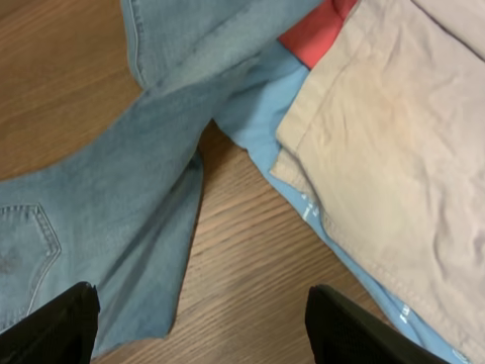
**Question:** Which side of the image would the denim at pixel column 88, row 220 move toward on its way to the light blue garment at pixel column 250, row 116, the left or the right?
**Answer:** Right

**Question:** which way do i move the gripper sideways to get away from the stitched back pocket at pixel column 3, row 247?
**Answer:** Right

**Question:** To drag the light blue garment at pixel column 250, row 116 across to the denim at pixel column 88, row 220, does it go up or down in the image?
**Answer:** Down

**Question:** In the image, should the stitched back pocket at pixel column 3, row 247 move up or down to reach the light blue garment at pixel column 250, row 116?
**Answer:** Up

